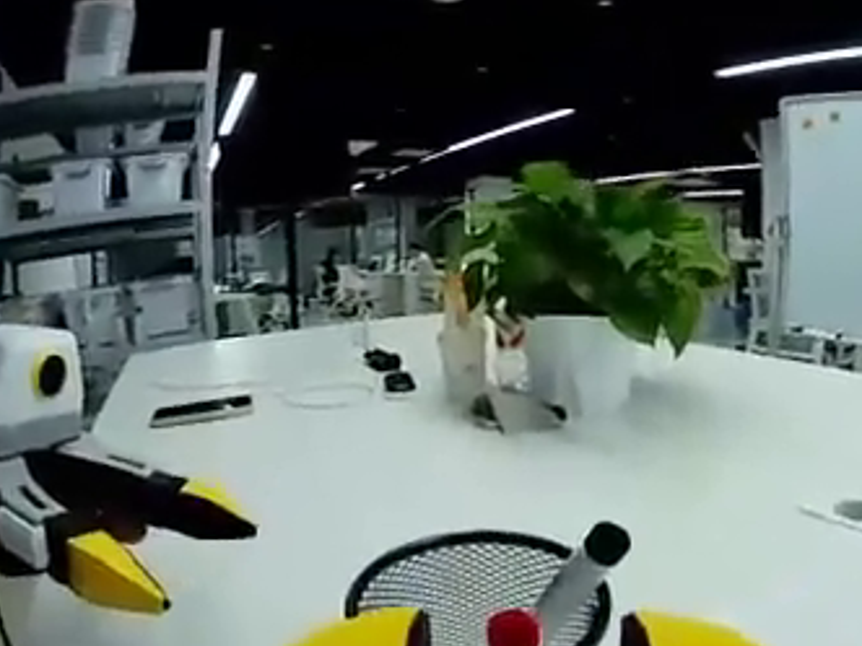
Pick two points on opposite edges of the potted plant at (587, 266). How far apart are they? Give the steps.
True size ≈ 27.1 cm
Edges: (519, 175), (645, 343)
Size in pixels = √((645 - 519)² + (343 - 175)²) = 210 px
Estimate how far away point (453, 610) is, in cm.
21.0
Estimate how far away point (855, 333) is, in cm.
113.1
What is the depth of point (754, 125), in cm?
450.6
